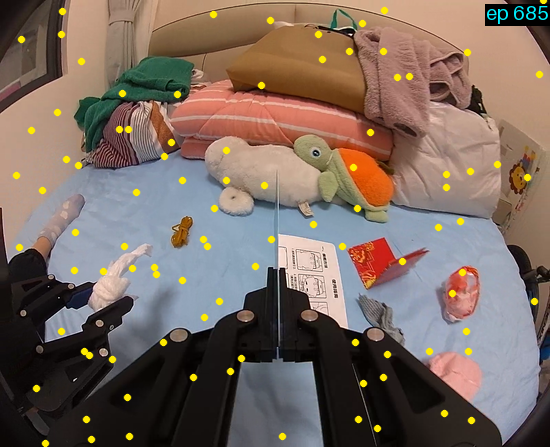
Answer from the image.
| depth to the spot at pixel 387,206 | 0.439 metres |
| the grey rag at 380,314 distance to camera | 0.258 metres |
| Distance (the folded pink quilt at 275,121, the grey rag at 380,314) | 0.455 metres |
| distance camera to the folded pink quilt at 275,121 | 0.465 metres |
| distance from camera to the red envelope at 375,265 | 0.337 metres |
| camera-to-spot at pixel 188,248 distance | 0.357 metres |
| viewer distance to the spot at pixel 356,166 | 0.408 metres |
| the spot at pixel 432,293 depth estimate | 0.290 metres |
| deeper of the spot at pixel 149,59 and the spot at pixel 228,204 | The spot at pixel 149,59 |
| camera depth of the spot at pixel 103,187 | 0.520 metres |
